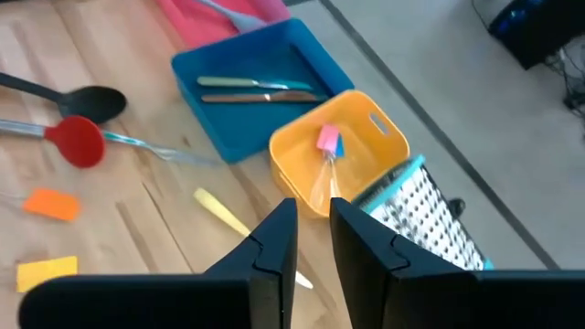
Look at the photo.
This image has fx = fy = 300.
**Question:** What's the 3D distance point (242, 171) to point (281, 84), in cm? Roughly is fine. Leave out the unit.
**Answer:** 19

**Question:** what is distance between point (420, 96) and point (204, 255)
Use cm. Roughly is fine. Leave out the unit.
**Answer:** 179

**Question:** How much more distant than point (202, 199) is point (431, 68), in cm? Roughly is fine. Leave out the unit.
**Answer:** 155

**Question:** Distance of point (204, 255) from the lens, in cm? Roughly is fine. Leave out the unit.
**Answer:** 41

